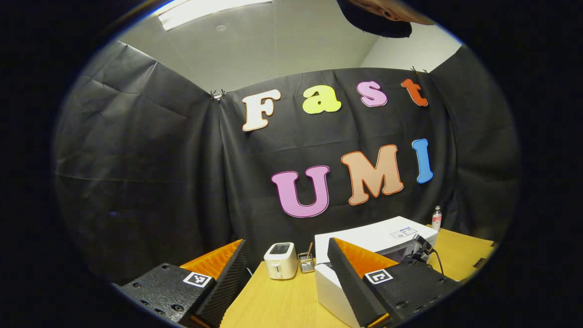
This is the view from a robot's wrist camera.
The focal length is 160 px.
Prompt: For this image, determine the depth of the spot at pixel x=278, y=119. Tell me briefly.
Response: About 87.4 centimeters from the camera.

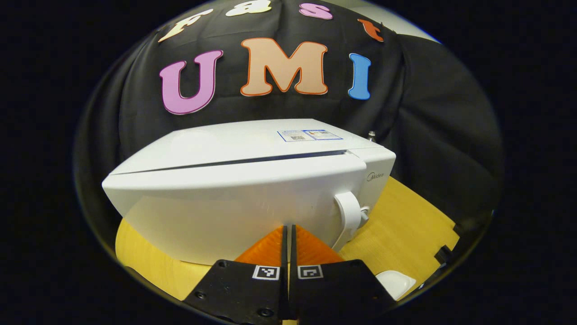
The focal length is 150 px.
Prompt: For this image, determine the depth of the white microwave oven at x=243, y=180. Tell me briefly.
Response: About 10.3 centimeters from the camera.

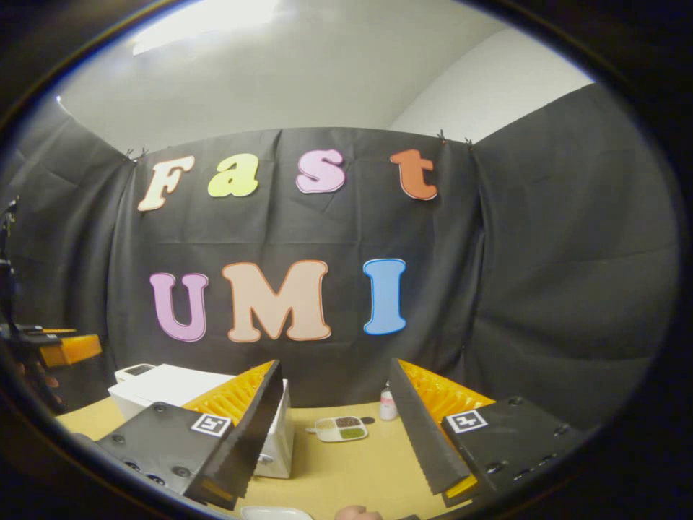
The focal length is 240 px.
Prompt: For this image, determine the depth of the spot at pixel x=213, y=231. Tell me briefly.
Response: About 75.5 centimeters from the camera.

